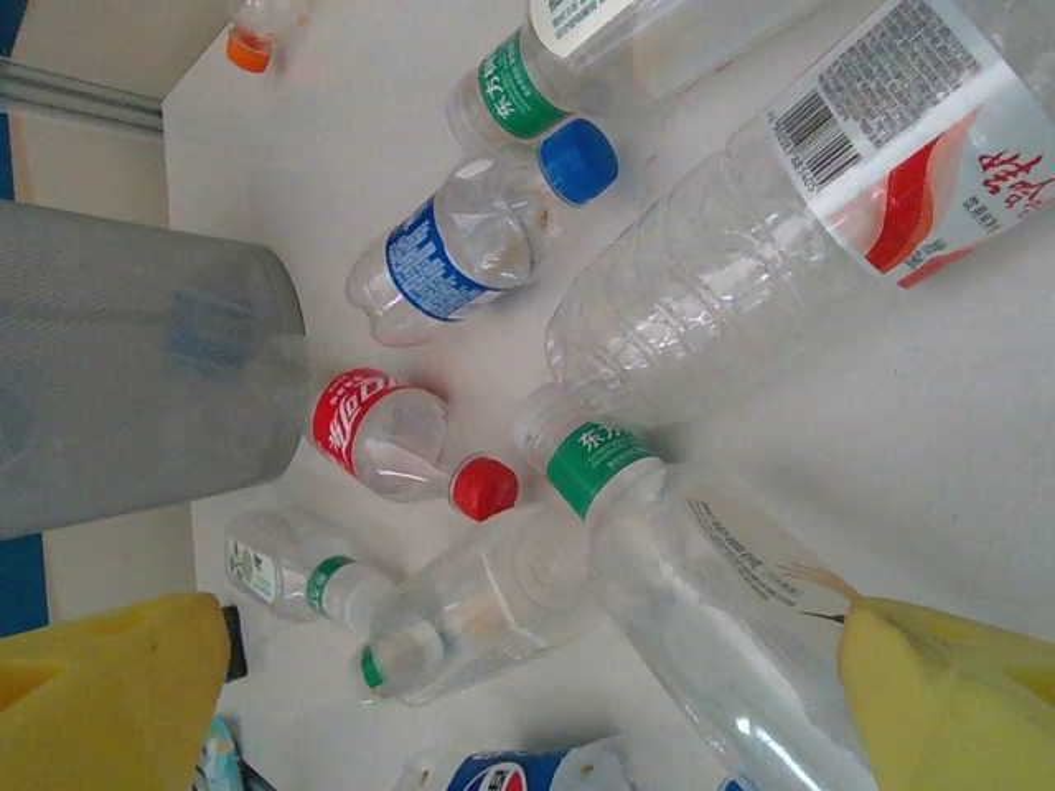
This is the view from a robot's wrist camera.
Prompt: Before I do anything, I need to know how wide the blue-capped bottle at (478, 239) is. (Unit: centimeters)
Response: Approx. 5.6 centimeters.

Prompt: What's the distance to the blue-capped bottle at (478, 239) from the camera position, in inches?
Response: Approx. 11.1 inches.

